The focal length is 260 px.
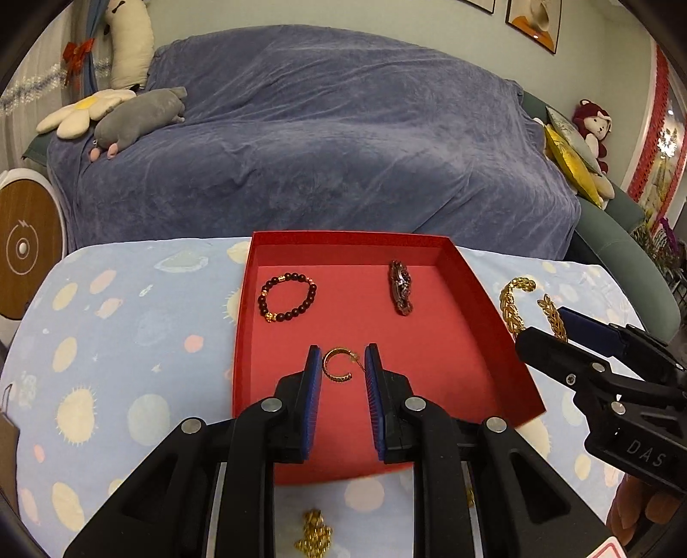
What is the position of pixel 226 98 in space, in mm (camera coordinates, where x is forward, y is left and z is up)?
(837, 507, 816)

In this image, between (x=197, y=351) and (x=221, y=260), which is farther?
(x=221, y=260)

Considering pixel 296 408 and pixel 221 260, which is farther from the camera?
pixel 221 260

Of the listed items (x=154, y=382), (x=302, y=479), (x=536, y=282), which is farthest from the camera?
(x=536, y=282)

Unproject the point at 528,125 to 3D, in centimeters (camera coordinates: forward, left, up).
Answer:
(102.4, -103.4, 92.2)

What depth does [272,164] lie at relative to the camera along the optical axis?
2.152 feet

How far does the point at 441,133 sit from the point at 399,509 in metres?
1.174

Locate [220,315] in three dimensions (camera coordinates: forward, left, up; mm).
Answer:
(250, 127, -27)

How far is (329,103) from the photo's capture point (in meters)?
0.861

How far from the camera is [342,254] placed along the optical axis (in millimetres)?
314

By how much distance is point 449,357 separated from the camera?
25.2 centimetres

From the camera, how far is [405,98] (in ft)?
2.944

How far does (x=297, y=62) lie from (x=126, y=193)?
830 mm

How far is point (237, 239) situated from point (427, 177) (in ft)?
2.020

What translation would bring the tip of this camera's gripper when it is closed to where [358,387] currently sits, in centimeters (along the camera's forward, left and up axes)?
(8.9, -1.2, -5.1)

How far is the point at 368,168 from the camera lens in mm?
696

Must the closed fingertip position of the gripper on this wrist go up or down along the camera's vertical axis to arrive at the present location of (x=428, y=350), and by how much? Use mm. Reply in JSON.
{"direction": "down", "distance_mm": 27}

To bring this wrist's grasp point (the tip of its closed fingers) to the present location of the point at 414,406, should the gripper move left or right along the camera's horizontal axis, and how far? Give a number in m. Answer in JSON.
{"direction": "right", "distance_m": 0.022}

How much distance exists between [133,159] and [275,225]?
1.805 ft

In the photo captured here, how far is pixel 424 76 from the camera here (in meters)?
0.898

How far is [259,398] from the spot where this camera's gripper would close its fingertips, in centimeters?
11.1

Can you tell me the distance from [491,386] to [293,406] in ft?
0.767

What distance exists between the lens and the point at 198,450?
51 millimetres

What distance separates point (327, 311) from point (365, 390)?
0.303ft

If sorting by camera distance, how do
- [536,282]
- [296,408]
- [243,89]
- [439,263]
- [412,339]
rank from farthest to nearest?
1. [243,89]
2. [536,282]
3. [439,263]
4. [412,339]
5. [296,408]

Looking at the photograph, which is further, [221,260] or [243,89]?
[243,89]

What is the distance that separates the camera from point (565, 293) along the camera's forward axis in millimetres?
365
